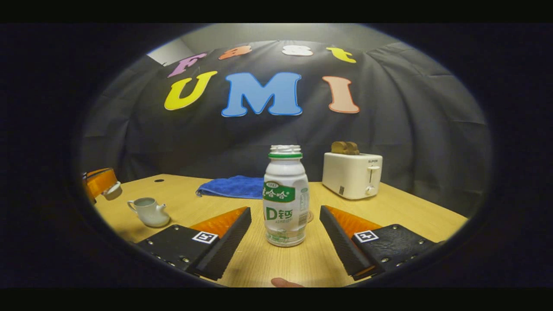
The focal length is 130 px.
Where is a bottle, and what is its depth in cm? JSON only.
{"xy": [285, 180], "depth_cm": 15.3}
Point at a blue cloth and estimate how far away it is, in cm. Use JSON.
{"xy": [243, 187], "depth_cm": 41.2}
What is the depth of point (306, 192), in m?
0.16
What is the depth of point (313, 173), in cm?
56.3
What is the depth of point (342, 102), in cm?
48.7
